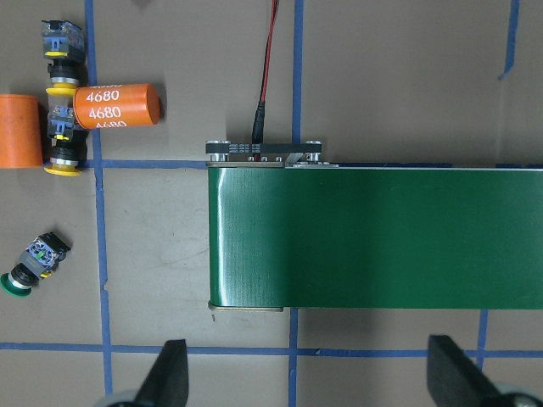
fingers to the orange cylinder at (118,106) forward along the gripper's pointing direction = 27.9 centimetres
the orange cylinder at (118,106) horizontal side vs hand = Left
